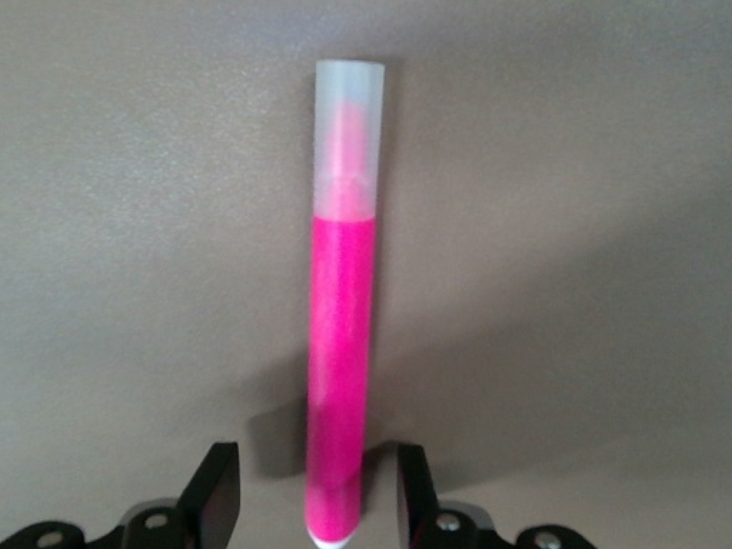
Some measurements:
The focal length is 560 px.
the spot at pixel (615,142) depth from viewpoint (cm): 12.8
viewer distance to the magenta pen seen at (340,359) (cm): 13.9
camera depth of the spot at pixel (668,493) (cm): 15.3
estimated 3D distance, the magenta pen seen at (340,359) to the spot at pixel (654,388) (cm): 8.2
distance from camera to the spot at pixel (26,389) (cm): 16.6
